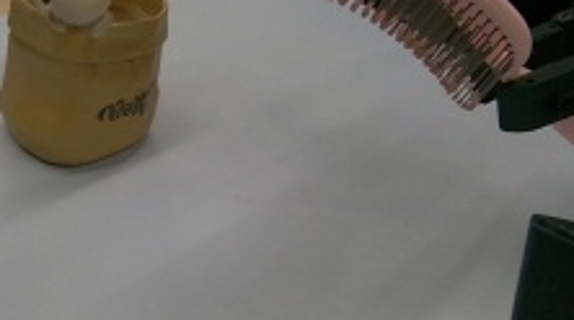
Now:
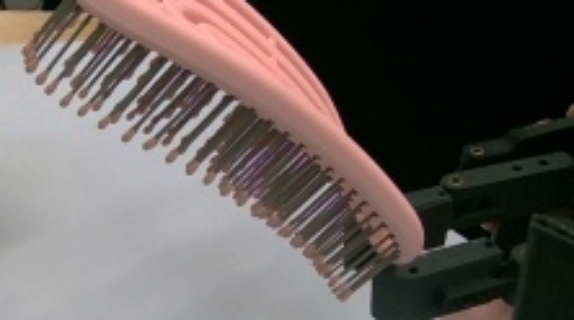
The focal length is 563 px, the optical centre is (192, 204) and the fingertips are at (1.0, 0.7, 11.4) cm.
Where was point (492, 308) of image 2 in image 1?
out of view
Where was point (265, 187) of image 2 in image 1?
[408, 13]
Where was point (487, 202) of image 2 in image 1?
out of view
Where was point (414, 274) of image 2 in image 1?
[531, 83]
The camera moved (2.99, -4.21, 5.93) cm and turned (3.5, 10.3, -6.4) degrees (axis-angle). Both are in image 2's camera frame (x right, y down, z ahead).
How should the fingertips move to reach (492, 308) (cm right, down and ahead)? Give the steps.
In image 1: out of view, so can't triangulate
Depth by eye ≈ 20.1 cm
Right of the camera = (x - centre x) × depth / focal length = (492 - 192) × 20.1 / 563 = 10.7 cm
Down from the camera = (y - centre y) × depth / focal length = (308 - 204) × 20.1 / 563 = 3.7 cm
From the fingertips = (right, down, depth) - fingertips = (10.7, 3.7, 20.1) - (1.0, 0.7, 11.4) = (9.7, 3.0, 8.7) cm
Between the fingers? no
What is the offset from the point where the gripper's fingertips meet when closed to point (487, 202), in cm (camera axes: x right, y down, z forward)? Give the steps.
In image 1: out of view, so can't triangulate
Depth by eye ≈ 20.7 cm
Right of the camera = (x - centre x) × depth / focal length = (487 - 192) × 20.7 / 563 = 10.8 cm
Down from the camera = (y - centre y) × depth / focal length = (202 - 204) × 20.7 / 563 = -0.1 cm
From the fingertips = (right, down, depth) - fingertips = (10.8, -0.1, 20.7) - (1.0, 0.7, 11.4) = (9.8, -0.8, 9.3) cm
Between the fingers? no
